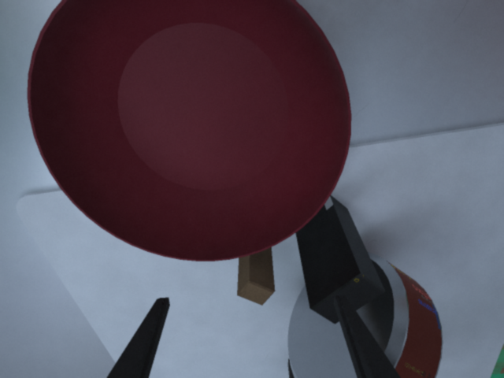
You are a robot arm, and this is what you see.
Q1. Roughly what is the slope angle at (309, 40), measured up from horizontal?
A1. 67 degrees

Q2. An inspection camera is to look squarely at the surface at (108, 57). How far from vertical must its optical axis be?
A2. 41 degrees

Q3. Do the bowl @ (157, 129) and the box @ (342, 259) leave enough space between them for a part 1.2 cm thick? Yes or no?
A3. yes

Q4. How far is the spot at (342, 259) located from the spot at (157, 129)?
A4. 10.8 cm

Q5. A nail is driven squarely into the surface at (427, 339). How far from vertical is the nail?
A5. 54 degrees

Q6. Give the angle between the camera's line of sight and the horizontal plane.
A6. 59 degrees

